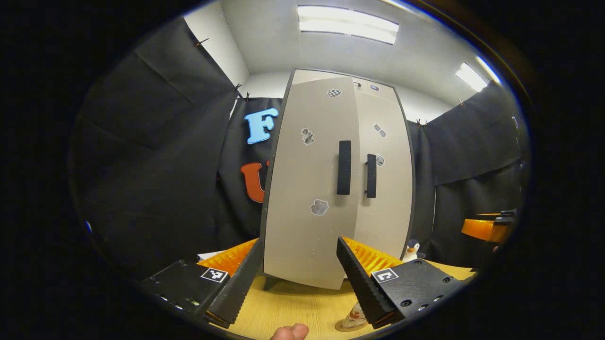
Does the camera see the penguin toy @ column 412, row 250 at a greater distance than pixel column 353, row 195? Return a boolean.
True
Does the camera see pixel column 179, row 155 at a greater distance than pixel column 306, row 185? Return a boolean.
True
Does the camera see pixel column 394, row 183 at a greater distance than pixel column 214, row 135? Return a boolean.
False
